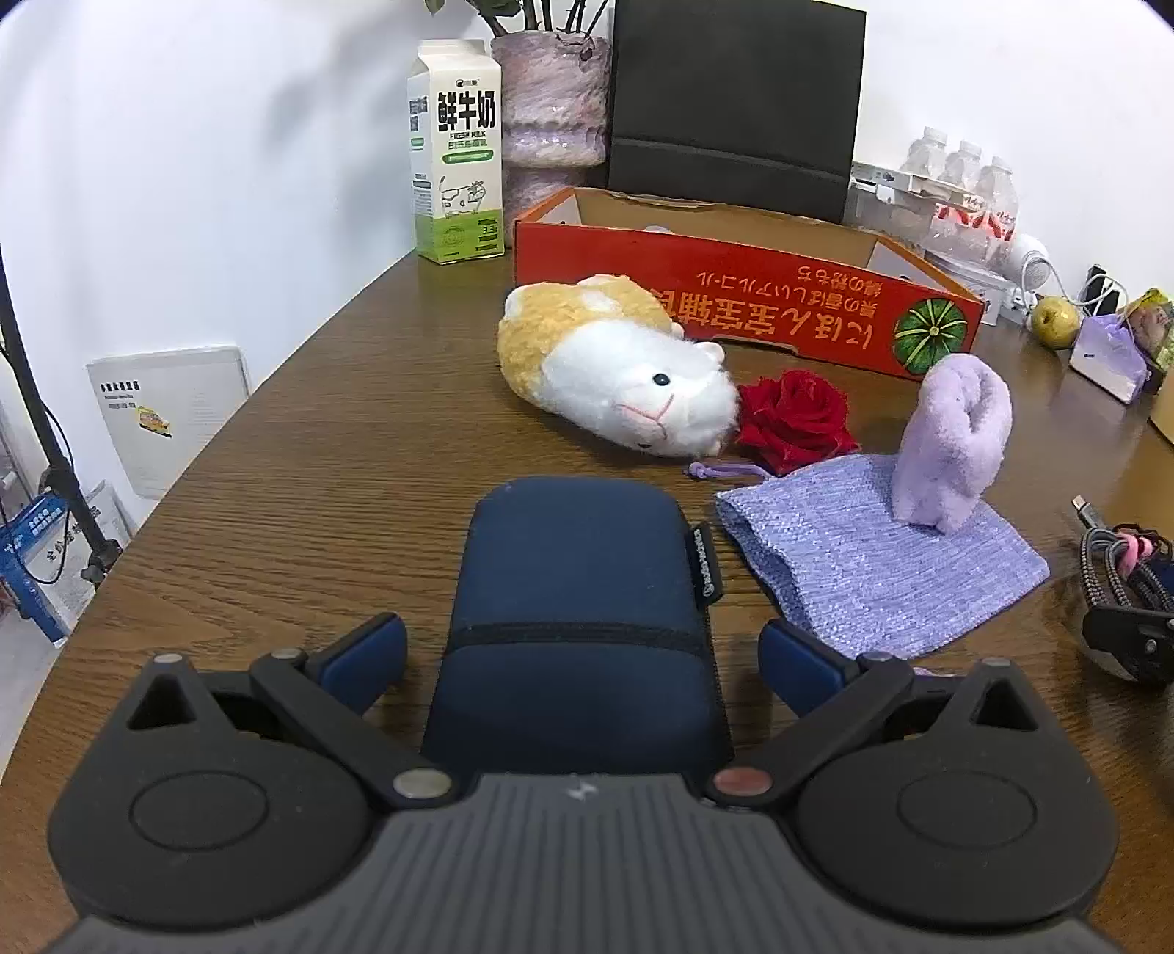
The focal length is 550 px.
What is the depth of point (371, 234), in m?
0.622
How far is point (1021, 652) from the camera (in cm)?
14.9
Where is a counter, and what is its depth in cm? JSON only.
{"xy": [308, 470], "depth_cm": 22.2}
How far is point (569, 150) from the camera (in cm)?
45.8
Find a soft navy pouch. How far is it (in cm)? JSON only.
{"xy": [579, 630], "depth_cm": 13.1}
